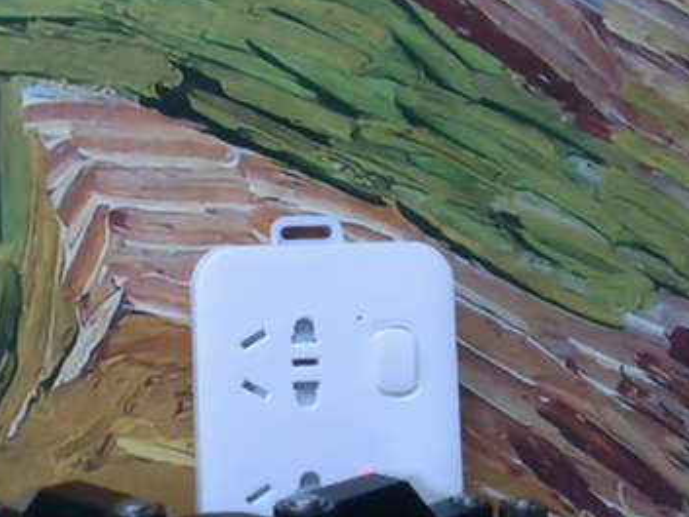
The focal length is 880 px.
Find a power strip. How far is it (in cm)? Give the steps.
Location: (326, 338)
Endpoints: (193, 369), (455, 357)
Size in the image = sqrt((455 - 193)^2 + (369 - 357)^2) = 262 px
Real size ≈ 7.2 cm
Distance = focal length * real size / size in the image = 880 * 7.2 / 262 = 24.2 cm
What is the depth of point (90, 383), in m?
0.259
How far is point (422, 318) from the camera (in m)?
0.241
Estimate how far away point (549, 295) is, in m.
0.274
